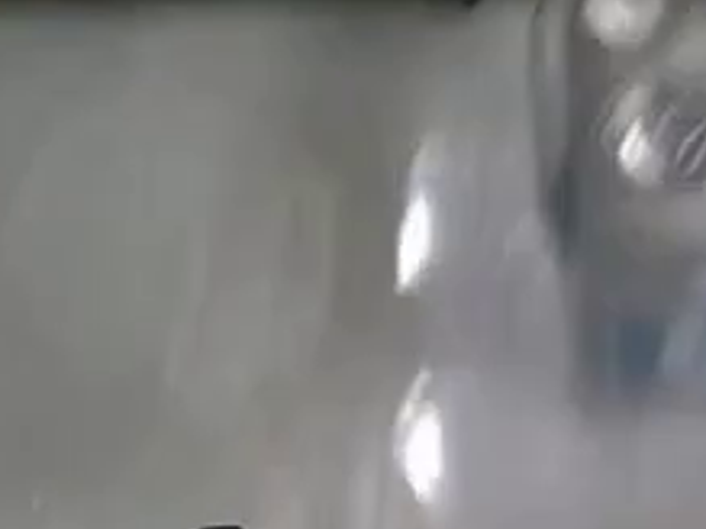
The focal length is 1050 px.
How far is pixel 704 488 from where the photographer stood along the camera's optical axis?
409mm

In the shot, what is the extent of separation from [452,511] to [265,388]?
10.4 centimetres

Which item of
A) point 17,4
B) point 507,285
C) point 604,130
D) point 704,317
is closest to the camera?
point 604,130

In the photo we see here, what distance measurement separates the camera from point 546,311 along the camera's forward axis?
474 millimetres

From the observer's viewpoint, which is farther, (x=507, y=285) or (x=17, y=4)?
(x=17, y=4)

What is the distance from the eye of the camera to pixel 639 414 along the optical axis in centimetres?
43.4

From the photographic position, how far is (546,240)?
1.636 ft

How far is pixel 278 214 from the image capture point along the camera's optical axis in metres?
0.532

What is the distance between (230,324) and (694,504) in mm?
224

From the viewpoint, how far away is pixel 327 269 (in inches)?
19.93

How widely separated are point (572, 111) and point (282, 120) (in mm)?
206

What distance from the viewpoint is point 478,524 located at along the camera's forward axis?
16.35 inches

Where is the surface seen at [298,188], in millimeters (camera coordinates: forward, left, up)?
(540, 26, 37)

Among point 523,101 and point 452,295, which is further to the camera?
point 523,101

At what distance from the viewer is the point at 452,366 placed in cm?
46.3

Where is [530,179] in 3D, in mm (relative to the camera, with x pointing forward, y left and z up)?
(523, -89, 42)

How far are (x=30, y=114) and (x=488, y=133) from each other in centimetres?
24.9

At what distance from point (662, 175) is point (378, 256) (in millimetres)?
183

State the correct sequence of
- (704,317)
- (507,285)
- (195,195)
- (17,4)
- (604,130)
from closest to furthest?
1. (604,130)
2. (704,317)
3. (507,285)
4. (195,195)
5. (17,4)

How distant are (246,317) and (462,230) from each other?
0.364 feet

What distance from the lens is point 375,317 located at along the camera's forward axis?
1.591 ft

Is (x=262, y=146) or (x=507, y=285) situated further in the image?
(x=262, y=146)

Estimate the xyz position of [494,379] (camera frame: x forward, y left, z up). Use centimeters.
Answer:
(45.6, -6.3, -5.1)
